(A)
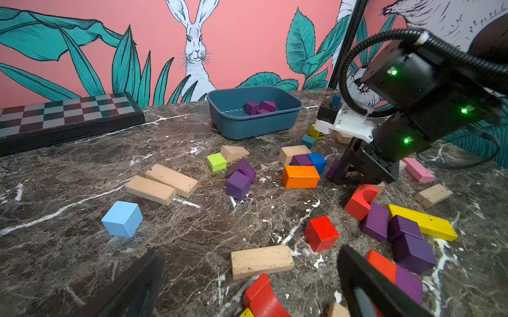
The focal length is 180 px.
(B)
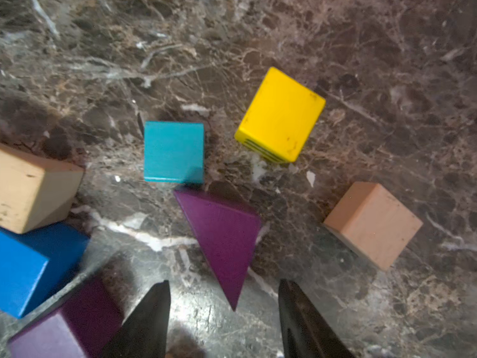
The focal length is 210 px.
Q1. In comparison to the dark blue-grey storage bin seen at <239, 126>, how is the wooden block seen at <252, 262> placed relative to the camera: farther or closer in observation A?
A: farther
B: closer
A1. B

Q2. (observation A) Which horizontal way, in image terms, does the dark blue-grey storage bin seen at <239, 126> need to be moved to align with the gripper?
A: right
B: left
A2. A

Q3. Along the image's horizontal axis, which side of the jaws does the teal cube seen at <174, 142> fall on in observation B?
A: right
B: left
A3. B

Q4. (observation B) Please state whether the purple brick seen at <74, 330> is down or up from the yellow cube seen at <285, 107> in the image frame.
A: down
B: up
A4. A

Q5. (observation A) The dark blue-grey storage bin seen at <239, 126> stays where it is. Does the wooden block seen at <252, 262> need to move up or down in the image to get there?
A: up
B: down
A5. A

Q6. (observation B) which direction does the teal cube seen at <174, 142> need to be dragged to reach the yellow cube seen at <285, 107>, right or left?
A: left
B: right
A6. B

